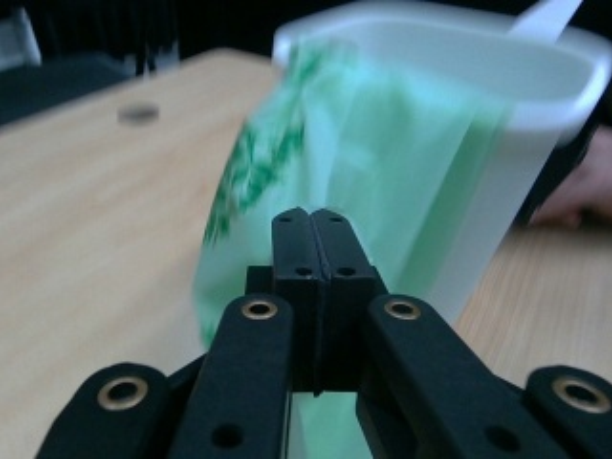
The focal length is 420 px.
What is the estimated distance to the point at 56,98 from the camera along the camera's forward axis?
0.90 meters

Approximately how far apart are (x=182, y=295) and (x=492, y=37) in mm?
236

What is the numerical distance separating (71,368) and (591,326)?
317 mm

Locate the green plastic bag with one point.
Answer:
(341, 161)

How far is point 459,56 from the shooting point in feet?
0.80

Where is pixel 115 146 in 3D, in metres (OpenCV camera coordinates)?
(-0.198, -0.086, 0.414)

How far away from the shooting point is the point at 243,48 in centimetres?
145.4

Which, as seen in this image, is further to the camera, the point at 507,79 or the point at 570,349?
the point at 570,349

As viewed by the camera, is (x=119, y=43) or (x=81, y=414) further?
(x=119, y=43)

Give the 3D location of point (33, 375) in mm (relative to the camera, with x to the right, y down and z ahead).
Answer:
(-151, 81, 216)

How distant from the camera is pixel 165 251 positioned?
0.986 ft

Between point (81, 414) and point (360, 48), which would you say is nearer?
point (81, 414)

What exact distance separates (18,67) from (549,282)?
4.162ft

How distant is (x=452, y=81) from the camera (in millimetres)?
250

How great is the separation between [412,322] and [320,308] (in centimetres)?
1.8

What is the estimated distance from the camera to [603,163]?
306mm

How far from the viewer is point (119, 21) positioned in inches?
83.69

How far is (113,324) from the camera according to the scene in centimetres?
24.7
